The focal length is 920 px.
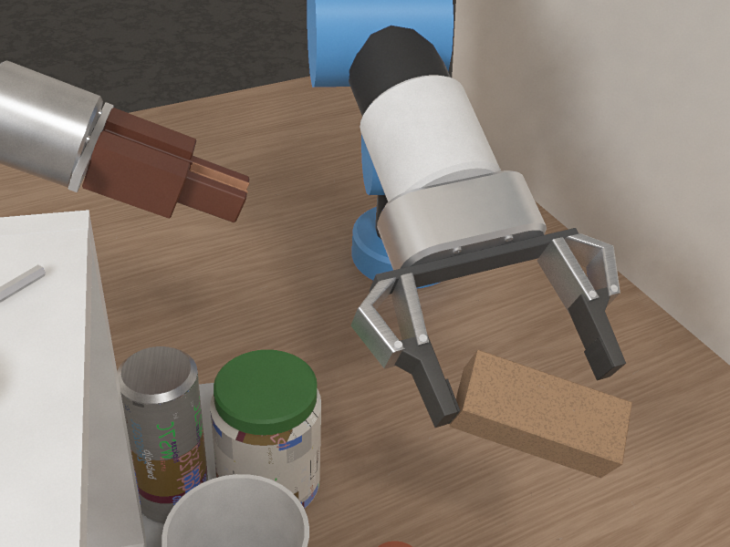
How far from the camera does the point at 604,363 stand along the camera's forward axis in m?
0.533

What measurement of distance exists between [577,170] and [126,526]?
0.572m

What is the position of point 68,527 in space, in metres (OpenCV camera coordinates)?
(-0.106, 0.091, 0.327)

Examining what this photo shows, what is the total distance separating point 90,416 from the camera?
1.800ft

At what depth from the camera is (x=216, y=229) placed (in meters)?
0.955

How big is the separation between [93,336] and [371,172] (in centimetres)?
36.8

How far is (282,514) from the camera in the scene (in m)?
0.593

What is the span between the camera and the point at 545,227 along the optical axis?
555 millimetres

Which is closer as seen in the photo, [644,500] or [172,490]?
[172,490]

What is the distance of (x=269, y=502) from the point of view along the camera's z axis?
0.596 m

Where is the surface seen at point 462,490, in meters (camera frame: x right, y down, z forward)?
(0.075, 0.167, 0.703)

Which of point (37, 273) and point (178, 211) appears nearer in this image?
point (37, 273)

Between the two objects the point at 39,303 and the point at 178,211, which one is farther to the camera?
the point at 178,211

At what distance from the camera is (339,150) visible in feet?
3.571

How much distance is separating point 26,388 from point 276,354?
0.286 metres

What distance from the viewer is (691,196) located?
0.813 m

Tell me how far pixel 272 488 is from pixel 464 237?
206 mm

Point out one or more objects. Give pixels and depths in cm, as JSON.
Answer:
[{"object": "box", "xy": [542, 415], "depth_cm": 50.0}, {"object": "jar", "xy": [268, 420], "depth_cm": 60.5}, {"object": "can", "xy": [163, 427], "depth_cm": 59.9}]
